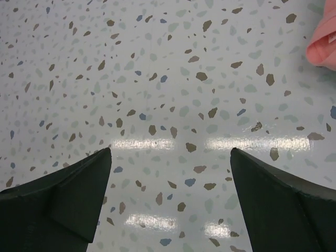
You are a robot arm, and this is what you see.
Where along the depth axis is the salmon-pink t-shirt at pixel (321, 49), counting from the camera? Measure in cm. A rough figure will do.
26 centimetres
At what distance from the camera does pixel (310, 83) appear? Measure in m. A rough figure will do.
0.31 metres
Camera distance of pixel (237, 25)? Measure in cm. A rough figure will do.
36 centimetres
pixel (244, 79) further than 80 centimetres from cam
nope
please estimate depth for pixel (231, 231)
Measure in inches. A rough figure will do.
12 inches
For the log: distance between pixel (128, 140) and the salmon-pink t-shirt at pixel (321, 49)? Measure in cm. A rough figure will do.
32 centimetres
